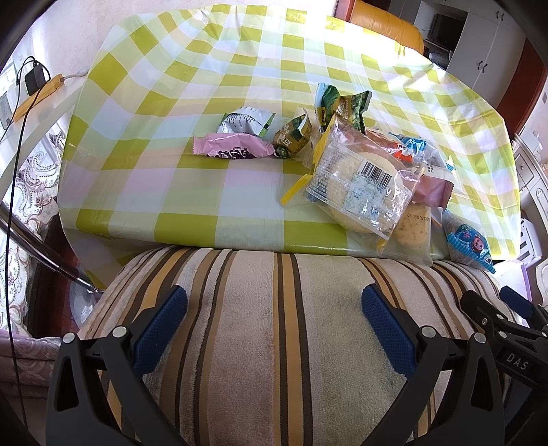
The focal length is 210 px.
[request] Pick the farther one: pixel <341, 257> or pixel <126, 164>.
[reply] pixel <126, 164>
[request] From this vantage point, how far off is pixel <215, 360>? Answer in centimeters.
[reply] 7.8
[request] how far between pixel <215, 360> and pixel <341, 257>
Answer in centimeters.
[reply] 12.4
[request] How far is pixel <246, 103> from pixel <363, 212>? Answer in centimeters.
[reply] 24.5
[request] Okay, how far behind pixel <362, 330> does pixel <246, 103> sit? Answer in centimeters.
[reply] 18.6
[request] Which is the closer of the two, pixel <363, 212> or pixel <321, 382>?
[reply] pixel <321, 382>
